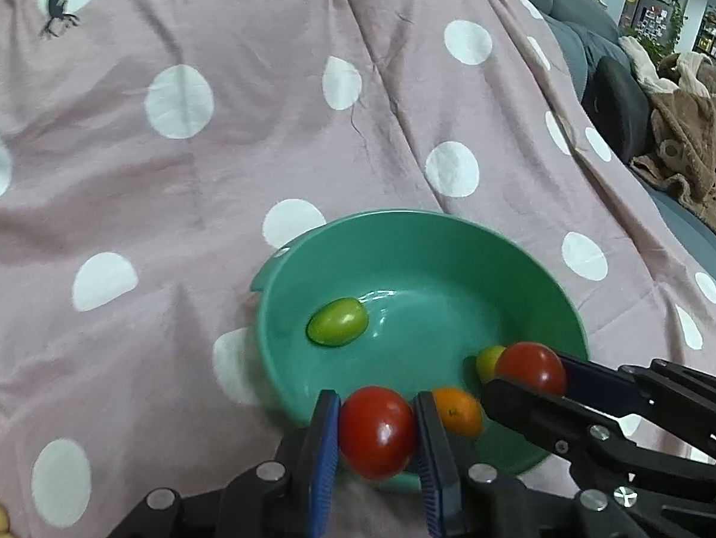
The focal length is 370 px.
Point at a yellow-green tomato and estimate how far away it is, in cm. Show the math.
Position in the image: (341, 320)
Opposite edges: (309, 338), (365, 310)
Size in pixels = sqrt((365 - 309)**2 + (338 - 310)**2) = 63 px
Real size ~ 4.7 cm
Depth = focal length * real size / size in pixels = 370 * 4.7 / 63 = 27.6 cm
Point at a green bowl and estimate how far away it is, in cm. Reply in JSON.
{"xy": [444, 288], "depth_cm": 31.3}
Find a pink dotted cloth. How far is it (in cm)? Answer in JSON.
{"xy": [171, 99], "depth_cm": 24.8}
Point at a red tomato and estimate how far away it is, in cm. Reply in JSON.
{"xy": [378, 425], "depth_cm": 10.5}
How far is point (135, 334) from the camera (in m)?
0.246
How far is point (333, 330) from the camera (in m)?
0.265
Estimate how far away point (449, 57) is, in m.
0.380
